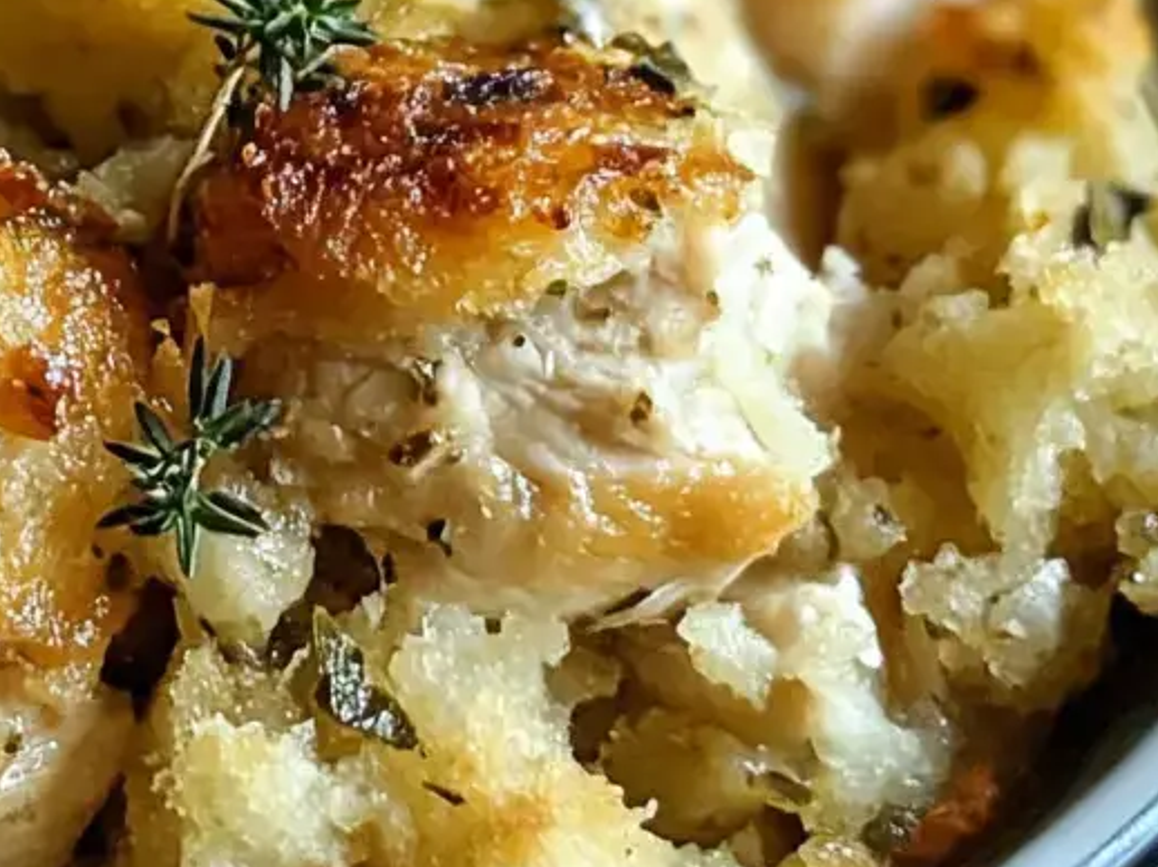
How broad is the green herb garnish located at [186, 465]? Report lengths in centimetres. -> 1.1 cm
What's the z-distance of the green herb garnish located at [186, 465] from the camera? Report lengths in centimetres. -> 26.7 cm
